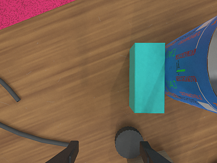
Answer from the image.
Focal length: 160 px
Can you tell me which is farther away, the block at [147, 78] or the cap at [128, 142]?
The cap
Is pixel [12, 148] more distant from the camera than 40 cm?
No
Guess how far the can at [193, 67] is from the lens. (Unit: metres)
About 0.102 m
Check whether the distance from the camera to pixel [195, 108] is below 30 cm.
Yes
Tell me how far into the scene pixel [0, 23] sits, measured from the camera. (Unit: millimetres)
About 1055 mm
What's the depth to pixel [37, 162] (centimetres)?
About 19.7 cm
